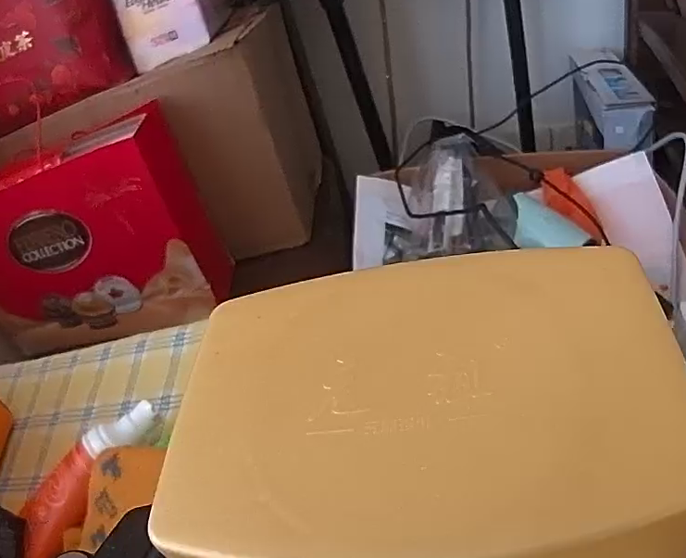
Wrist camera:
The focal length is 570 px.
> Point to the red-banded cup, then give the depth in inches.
I can't answer that: there isn't a red-banded cup in the photo.
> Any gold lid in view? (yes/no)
Yes.
